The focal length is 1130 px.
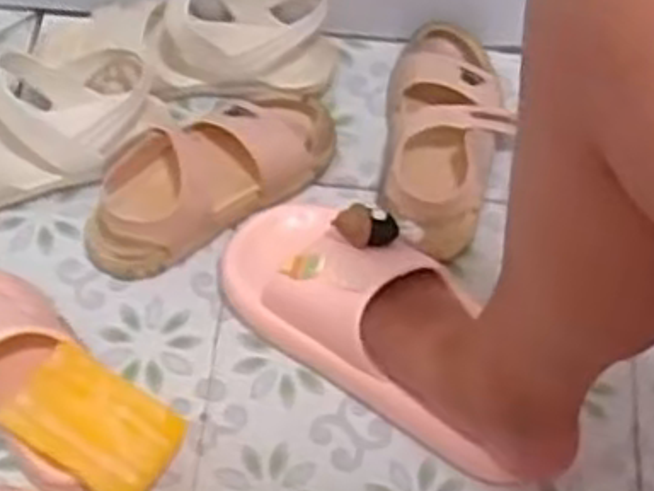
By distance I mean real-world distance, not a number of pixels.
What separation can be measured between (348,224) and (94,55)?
0.863 ft

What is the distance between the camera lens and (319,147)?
883mm

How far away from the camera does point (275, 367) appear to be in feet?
2.684

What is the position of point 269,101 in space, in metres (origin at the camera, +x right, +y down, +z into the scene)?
(-0.047, -0.118, 0.913)

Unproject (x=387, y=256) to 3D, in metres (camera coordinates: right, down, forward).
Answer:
(0.042, 0.007, 0.785)

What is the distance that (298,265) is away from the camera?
784 millimetres

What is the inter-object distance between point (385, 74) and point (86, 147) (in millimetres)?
267

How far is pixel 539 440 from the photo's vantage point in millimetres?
717

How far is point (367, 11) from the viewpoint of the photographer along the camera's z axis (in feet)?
3.139

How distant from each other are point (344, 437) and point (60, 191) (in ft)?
0.979

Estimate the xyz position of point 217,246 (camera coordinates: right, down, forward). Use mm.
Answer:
(-85, 0, 870)

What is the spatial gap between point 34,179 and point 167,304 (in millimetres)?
147

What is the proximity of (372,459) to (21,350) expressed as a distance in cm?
25.1

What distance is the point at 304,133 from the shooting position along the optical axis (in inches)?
35.79

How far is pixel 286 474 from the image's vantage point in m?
0.782

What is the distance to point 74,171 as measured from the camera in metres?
0.882

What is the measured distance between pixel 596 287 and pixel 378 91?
0.477m

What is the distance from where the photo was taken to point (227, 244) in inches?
33.91
